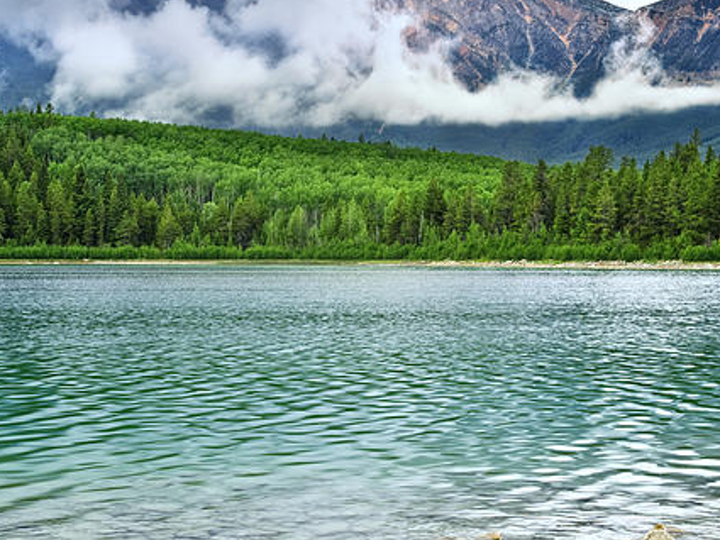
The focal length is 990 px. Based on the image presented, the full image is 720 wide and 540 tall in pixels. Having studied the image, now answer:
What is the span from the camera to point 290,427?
1115 inches

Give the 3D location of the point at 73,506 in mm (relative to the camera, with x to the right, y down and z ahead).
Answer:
(-5602, 4652, 18802)

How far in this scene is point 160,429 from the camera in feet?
90.8

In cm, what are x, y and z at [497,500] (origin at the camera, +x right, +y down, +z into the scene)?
(275, 469, 2027)

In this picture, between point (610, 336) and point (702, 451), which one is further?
point (610, 336)

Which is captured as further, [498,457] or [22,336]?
[22,336]

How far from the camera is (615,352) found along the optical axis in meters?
50.2

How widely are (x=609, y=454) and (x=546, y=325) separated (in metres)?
42.7

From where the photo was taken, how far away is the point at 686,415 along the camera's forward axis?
31.4m

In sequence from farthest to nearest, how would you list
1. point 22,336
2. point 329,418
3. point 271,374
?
point 22,336, point 271,374, point 329,418

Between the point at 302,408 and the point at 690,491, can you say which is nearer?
the point at 690,491

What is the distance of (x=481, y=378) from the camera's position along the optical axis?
4015 cm

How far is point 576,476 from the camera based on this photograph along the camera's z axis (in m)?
22.7

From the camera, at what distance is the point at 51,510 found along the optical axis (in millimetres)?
18472

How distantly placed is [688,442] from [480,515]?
10.2m

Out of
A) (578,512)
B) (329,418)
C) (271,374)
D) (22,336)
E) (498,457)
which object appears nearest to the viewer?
(578,512)

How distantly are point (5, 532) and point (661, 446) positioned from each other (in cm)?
1697

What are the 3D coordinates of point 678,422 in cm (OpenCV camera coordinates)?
(933, 454, 3008)

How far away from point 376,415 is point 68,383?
1318 centimetres

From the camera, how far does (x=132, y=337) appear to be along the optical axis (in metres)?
56.3

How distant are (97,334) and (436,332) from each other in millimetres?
20859

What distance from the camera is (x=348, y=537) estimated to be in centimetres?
1722

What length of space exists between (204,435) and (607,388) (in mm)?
17072
